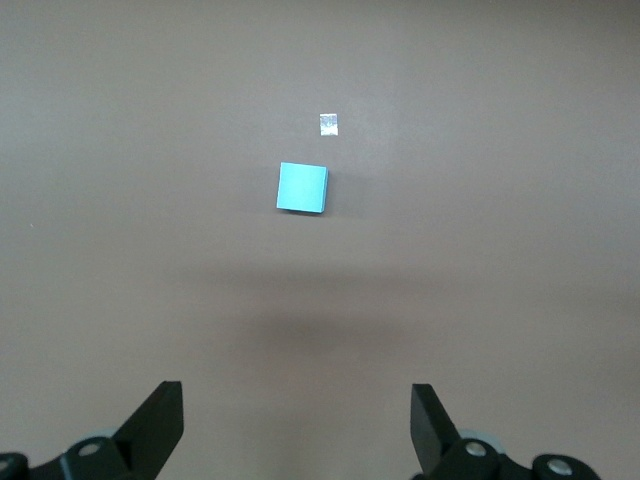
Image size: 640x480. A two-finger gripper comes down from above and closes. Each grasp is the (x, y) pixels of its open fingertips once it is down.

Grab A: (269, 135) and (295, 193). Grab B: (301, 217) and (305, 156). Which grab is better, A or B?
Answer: B

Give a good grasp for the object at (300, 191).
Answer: [[274, 183], [332, 191]]

